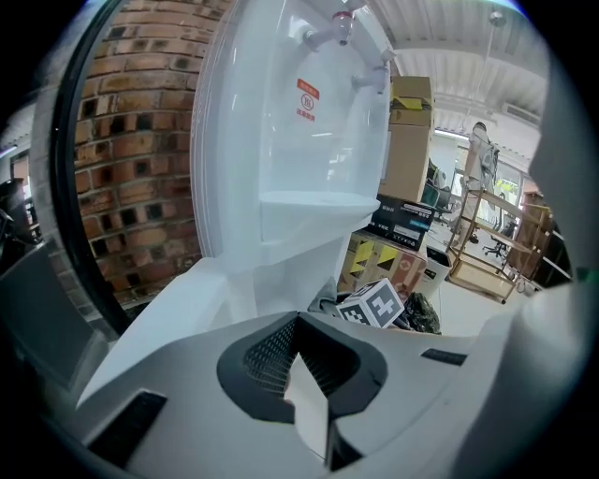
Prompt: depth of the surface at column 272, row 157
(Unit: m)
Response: 0.114

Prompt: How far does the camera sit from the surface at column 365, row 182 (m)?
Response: 0.244

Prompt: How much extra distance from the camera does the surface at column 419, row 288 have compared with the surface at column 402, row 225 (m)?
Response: 0.137

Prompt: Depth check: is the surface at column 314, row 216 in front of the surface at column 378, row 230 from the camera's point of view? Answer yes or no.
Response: Yes.

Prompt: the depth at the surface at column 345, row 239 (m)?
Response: 0.316

